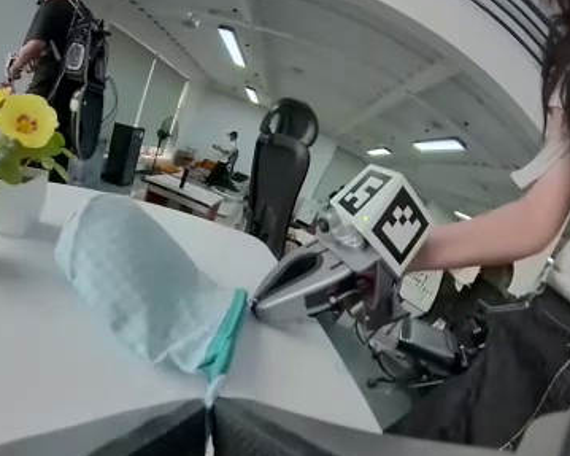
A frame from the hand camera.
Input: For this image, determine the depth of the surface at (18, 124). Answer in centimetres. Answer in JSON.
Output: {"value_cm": 12.6}
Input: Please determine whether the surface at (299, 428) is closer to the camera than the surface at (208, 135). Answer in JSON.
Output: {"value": true}
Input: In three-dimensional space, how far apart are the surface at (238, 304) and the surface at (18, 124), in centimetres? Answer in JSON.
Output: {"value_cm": 27.2}
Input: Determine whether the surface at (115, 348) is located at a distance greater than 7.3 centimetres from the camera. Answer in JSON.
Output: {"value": true}
